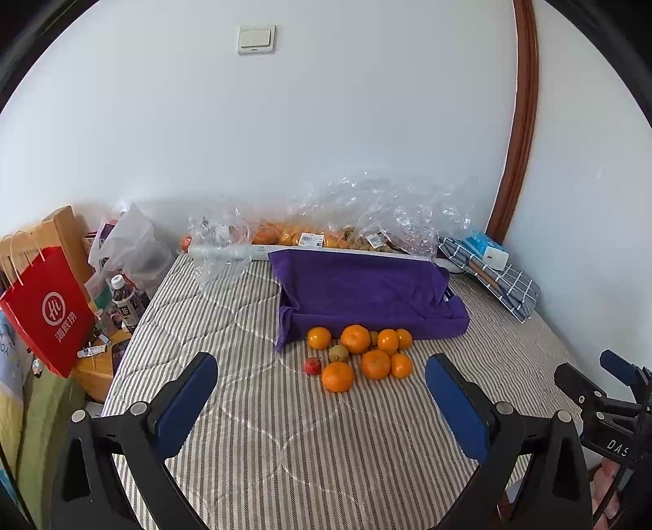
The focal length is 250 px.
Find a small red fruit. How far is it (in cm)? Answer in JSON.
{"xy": [313, 365], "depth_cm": 31.4}
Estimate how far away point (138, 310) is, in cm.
43.9
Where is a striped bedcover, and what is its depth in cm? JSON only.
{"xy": [277, 451], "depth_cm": 22.5}
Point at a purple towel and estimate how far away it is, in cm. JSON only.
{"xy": [333, 291], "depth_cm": 46.9}
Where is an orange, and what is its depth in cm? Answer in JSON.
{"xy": [356, 339], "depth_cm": 33.9}
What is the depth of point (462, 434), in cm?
6.8
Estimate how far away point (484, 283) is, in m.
0.51
